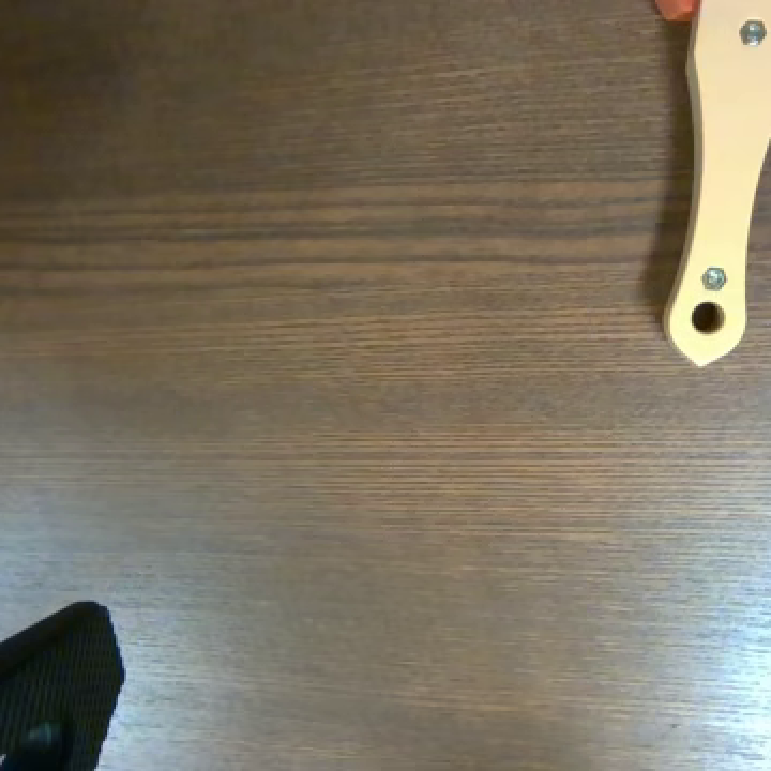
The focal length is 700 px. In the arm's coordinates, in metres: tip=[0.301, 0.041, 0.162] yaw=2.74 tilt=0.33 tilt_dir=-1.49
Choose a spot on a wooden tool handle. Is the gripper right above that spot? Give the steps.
Wooden tool handle: at (752, 33)
Where the gripper would land: (516, 412)
Offset right in the picture: about 0.073 m
Offset up in the picture: about 0.127 m
Picture right, in the arm's axes = (cos(yaw), sin(yaw)) = (cos(2.74), sin(2.74)) = (-0.920, 0.391)
Picture up, in the arm's axes = (-sin(yaw), cos(yaw)) = (-0.391, -0.920)
Move = offset right * picture right + offset up * picture up = 0.073 * (-0.920, 0.391) + 0.127 * (-0.391, -0.920) = (-0.117, -0.088) m
Target = tip + move = (0.301, 0.041) + (-0.117, -0.088) = (0.184, -0.047) m
Distance to move = sqrt((-0.117)^2 + (-0.088)^2) = 0.146 m
Lined up (within 0.02 m)? 0.146 >= 0.02, so no
